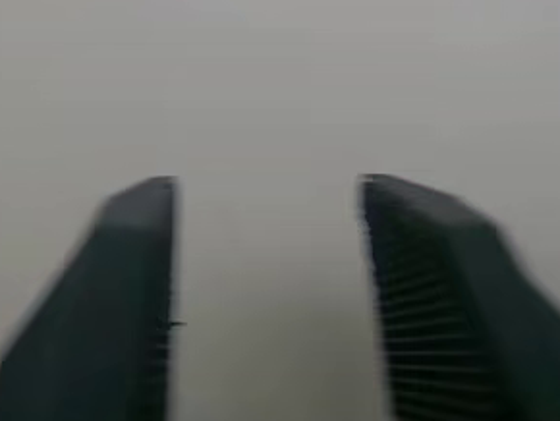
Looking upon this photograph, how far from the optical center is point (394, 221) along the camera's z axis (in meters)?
0.090

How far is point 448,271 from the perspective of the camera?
0.077 meters

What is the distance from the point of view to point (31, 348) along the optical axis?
0.220 feet

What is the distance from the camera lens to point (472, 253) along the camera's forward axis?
0.079 meters

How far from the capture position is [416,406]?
84 millimetres
